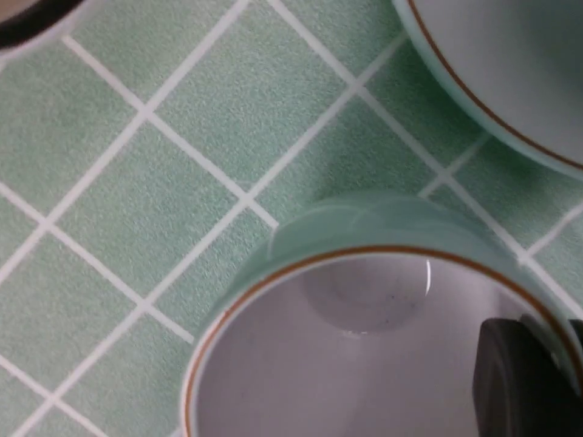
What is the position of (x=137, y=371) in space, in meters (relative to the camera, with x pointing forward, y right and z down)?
(0.187, -0.051, 0.051)

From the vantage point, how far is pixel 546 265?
177mm

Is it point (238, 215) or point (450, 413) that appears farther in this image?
point (238, 215)

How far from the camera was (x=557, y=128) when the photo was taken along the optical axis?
15.1 cm

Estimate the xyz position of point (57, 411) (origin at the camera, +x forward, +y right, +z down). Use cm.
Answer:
(19.0, -7.9, 6.5)

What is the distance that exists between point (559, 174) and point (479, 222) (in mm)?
29

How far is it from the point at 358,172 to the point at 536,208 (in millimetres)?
58

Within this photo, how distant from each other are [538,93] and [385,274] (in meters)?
0.07

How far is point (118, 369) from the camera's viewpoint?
0.612 feet

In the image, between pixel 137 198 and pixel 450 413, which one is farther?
pixel 137 198

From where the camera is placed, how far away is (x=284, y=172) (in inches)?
6.69

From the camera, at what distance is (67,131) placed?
0.550 feet

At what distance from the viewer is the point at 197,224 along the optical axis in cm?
17.4

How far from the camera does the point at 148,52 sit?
0.16 m

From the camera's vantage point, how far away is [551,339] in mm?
98

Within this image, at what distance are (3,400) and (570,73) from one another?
0.21 meters

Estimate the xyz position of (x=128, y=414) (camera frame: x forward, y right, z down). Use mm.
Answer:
(190, -56, 67)

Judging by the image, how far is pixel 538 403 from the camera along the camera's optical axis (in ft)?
0.28

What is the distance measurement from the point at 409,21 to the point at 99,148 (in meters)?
0.10

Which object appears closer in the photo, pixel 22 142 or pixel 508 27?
pixel 508 27
